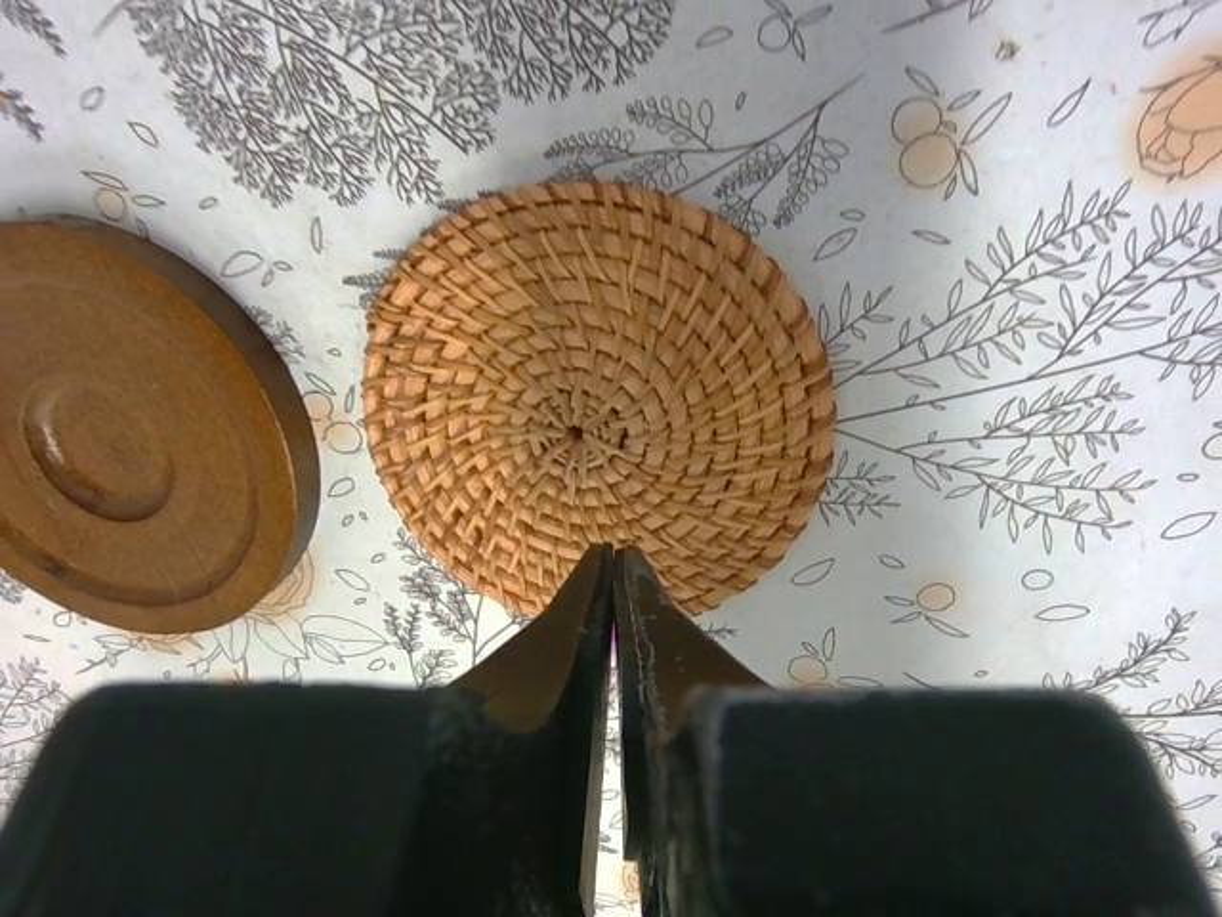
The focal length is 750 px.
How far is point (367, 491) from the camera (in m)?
0.189
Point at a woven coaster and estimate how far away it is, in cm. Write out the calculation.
Position in the image: (596, 367)
Edges: (365, 401), (831, 396)
Span in pixels = √((831 − 365)² + (401 − 396)²) = 466 px
Physical span ≈ 10.4 cm
Depth = focal length × physical span / span in pixels = 750 × 10.4 / 466 = 16.7 cm
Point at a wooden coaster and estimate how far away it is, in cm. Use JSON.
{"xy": [159, 459], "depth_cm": 18.6}
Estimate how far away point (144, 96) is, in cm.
15.6
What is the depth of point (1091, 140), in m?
0.134
